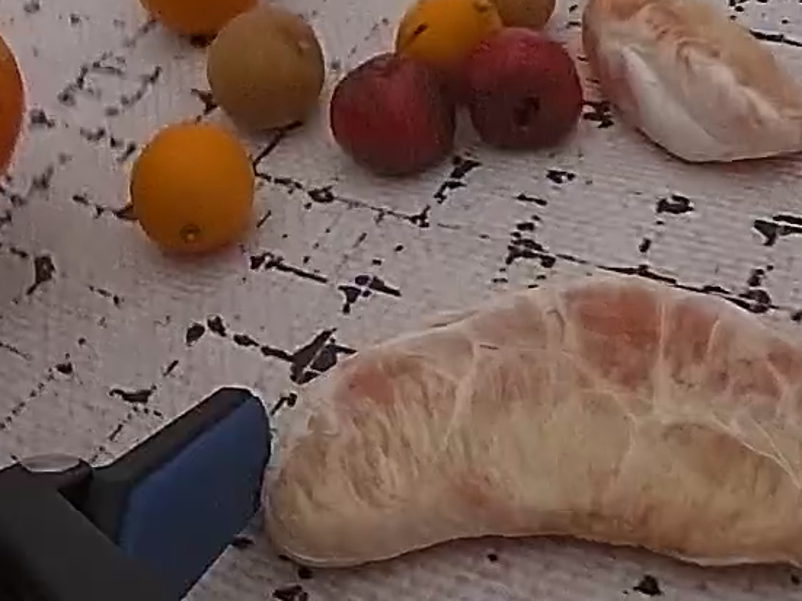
If we moved the kiwi at pixel 262,67 instead of the camera, which way sideways would it need to go to be horizontally centred in the photo?

Right

Is the kiwi at pixel 262,67 broader than 0.01 metres?

Yes

